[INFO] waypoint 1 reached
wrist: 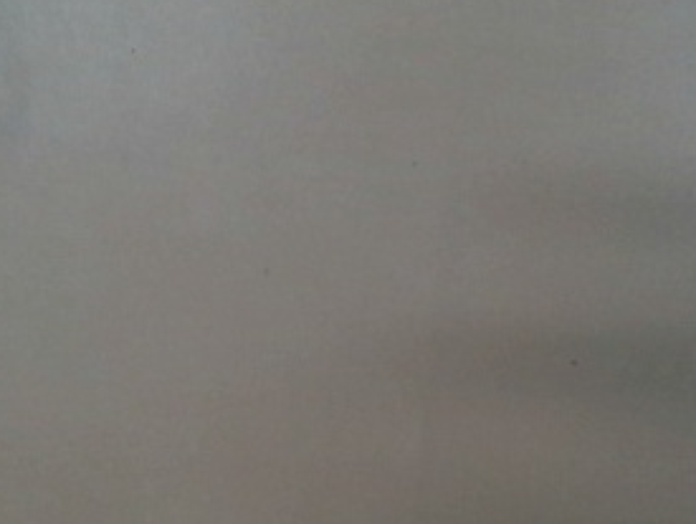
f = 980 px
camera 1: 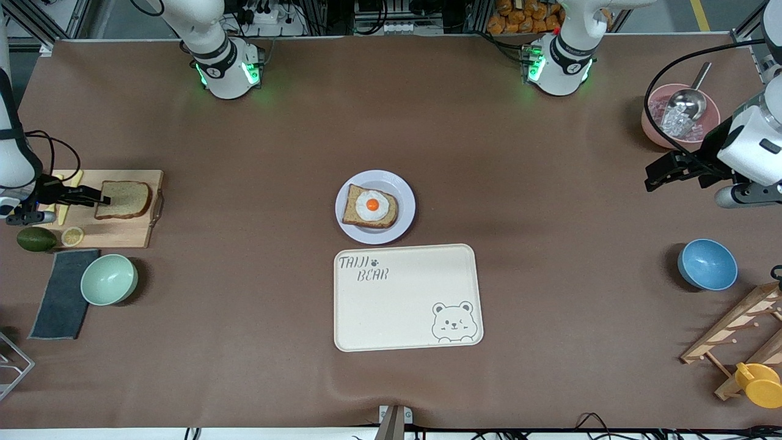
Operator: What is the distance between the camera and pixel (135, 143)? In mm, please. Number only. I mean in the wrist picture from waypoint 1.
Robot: 566
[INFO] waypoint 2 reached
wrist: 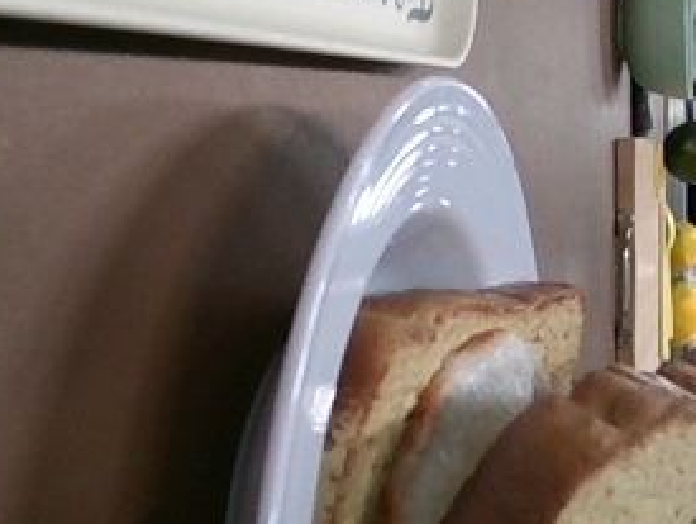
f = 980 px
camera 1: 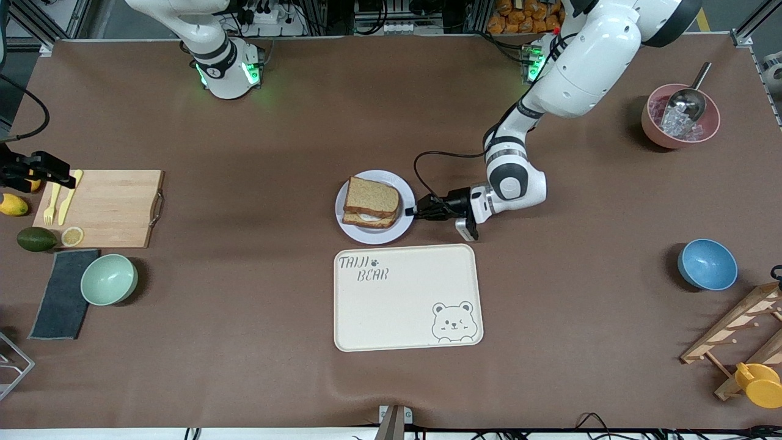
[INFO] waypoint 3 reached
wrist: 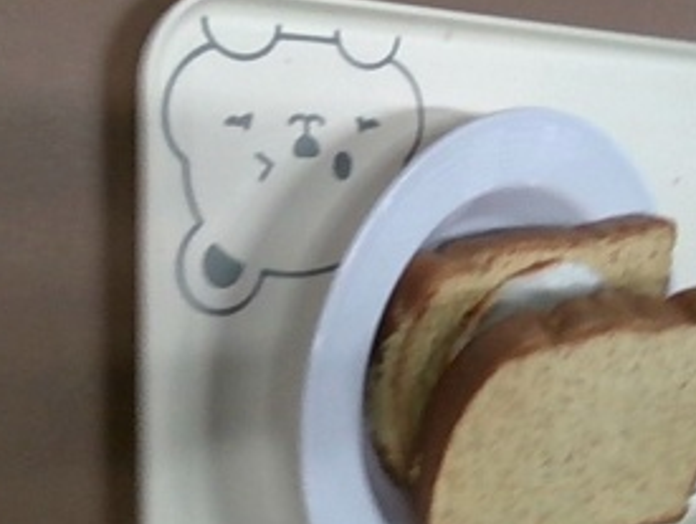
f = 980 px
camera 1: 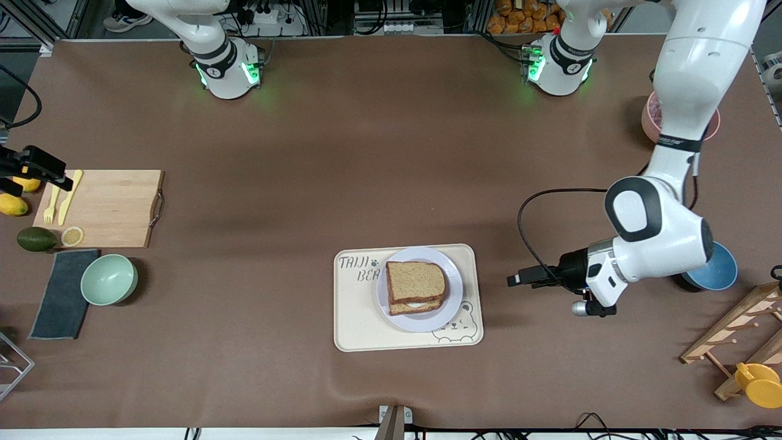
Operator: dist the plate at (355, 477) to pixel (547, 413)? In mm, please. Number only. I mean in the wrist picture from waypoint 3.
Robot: 75
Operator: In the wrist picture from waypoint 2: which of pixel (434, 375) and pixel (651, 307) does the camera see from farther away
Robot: pixel (651, 307)
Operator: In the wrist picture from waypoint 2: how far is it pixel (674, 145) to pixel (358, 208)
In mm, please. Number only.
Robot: 921
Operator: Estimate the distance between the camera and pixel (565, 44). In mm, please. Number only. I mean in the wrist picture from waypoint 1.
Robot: 556
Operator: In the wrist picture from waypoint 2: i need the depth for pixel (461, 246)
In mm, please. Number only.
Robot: 267
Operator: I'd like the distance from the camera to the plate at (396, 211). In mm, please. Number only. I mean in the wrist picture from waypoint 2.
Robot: 211
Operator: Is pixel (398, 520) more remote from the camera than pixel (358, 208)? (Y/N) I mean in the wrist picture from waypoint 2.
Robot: Y
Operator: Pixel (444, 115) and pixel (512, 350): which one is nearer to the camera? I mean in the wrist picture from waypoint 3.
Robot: pixel (512, 350)
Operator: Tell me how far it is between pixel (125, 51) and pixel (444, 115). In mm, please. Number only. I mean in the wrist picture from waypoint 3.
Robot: 143
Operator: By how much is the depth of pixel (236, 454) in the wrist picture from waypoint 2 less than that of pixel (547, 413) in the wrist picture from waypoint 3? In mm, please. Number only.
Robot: 164
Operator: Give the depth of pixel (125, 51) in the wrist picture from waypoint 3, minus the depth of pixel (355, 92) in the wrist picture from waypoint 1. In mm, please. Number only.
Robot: -250
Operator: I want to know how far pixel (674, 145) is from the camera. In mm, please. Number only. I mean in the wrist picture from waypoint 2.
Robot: 1022
